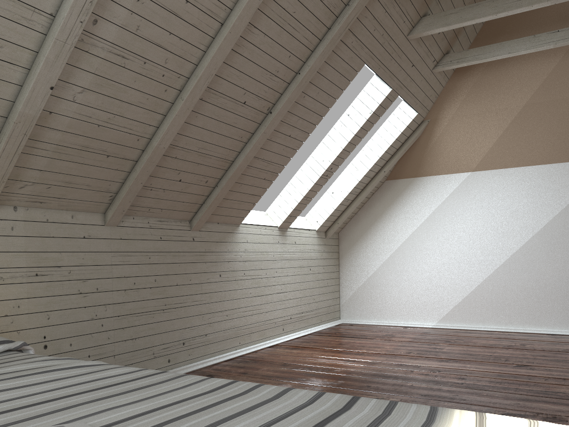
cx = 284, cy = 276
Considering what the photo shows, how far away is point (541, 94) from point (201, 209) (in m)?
2.54

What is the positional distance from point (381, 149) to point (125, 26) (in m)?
2.58

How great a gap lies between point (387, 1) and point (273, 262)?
1801 mm

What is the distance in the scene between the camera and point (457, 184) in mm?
4053

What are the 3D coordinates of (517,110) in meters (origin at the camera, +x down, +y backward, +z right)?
(-1.21, -3.56, 1.70)

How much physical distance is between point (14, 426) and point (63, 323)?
5.69 feet

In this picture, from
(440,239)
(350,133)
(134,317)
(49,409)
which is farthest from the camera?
(440,239)

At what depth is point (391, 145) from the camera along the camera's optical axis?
3837 millimetres

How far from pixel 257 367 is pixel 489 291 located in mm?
2193

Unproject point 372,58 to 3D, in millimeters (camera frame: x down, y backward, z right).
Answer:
(-1224, -2734, 490)

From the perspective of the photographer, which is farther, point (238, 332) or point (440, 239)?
point (440, 239)

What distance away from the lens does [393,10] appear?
2529mm

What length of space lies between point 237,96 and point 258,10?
0.40 meters

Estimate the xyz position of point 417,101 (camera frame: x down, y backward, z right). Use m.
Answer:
(-1.27, -3.54, 0.96)

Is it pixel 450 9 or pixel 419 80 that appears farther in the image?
pixel 419 80

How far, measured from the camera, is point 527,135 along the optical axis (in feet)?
12.0

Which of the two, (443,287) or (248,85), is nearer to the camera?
(248,85)

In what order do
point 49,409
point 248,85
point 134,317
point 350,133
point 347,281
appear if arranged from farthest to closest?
point 347,281, point 350,133, point 134,317, point 248,85, point 49,409

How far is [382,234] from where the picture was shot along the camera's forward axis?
14.4 ft

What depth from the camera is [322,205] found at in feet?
13.6

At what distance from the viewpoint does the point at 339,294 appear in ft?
15.2

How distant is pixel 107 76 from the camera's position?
5.68 ft

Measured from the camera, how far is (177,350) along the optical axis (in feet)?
8.84
